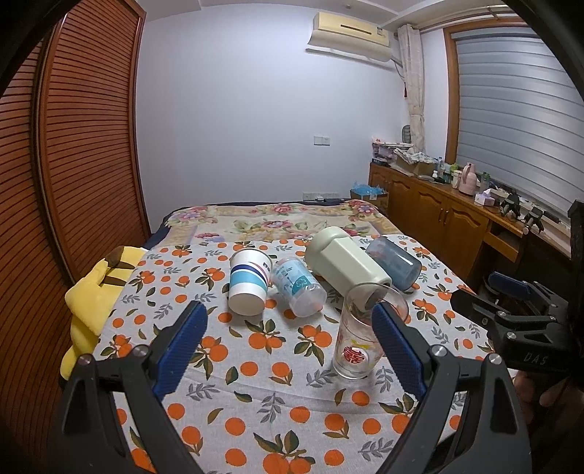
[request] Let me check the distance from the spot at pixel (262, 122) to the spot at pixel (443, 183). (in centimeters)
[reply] 175.0
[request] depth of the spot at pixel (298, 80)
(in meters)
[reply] 1.770
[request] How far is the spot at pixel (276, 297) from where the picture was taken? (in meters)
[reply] 0.350
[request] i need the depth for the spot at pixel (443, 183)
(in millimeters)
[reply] 1573
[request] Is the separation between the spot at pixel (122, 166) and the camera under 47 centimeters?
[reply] No.
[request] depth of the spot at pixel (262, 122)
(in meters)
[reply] 1.916
